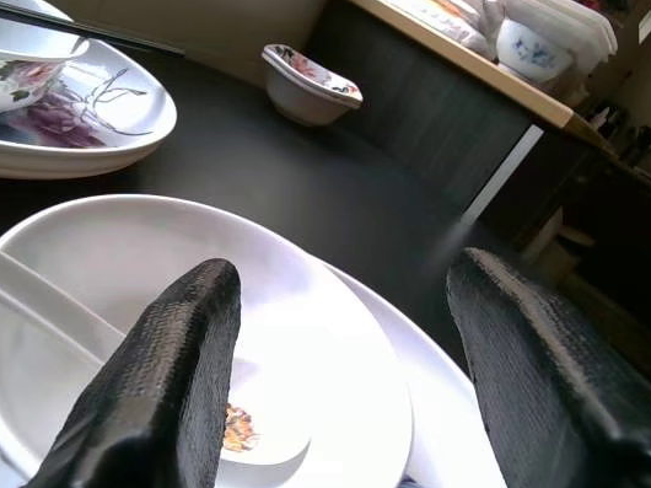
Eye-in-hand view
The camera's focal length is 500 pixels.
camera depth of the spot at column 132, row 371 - 6.1 cm
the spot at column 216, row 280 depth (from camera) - 8.7 cm
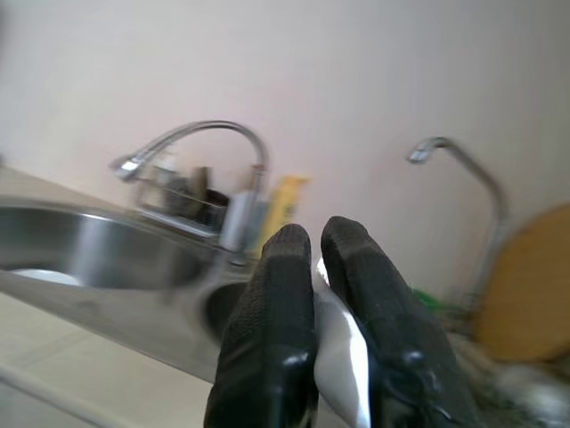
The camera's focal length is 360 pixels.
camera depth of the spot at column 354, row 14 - 78.9 cm
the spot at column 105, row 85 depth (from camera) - 85.4 cm
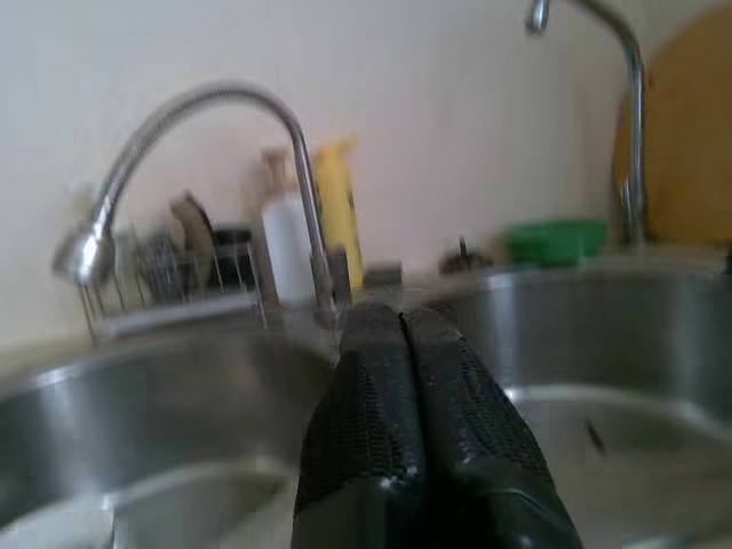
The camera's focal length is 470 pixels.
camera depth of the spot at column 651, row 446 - 46.9 cm
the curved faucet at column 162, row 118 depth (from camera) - 37.7 cm
